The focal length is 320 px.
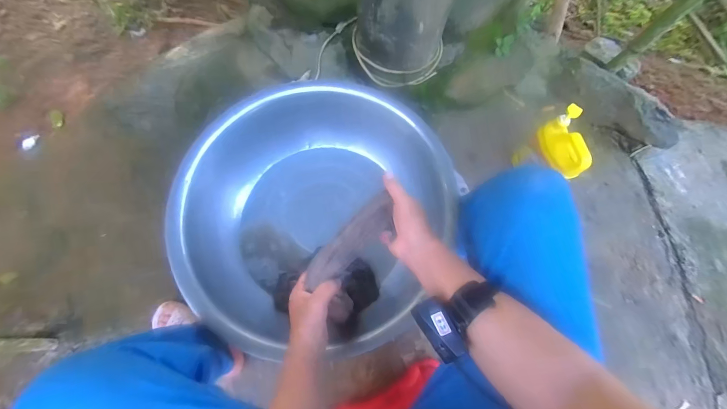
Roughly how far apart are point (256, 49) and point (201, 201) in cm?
60.7

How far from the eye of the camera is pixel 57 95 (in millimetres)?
1427

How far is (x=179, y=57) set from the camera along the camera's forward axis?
1.125 m

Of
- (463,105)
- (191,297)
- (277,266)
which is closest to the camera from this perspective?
(191,297)

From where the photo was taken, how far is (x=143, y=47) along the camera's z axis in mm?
1569

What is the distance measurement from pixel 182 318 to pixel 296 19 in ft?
3.124

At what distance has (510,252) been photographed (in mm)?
407

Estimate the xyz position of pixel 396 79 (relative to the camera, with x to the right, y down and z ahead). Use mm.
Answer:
(96, -365, 944)

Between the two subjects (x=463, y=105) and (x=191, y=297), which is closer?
(x=191, y=297)

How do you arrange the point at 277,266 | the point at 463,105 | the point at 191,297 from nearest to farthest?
1. the point at 191,297
2. the point at 277,266
3. the point at 463,105

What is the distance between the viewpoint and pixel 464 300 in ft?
1.245

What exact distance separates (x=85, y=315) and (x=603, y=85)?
1483 millimetres

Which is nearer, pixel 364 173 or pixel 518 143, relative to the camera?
pixel 364 173

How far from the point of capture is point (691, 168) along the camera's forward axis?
961 millimetres

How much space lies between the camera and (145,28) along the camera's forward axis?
165.0 cm

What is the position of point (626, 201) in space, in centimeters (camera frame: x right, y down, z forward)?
(74.9, -0.8, 92.3)

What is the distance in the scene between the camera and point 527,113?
3.410 feet

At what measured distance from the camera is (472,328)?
1.206 ft

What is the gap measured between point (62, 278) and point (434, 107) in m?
1.121

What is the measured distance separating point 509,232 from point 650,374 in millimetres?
724

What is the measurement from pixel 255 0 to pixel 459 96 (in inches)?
30.74

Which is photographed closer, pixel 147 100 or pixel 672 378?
pixel 672 378

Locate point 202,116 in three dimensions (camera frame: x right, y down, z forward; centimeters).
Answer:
(-50.3, -27.6, 101.3)
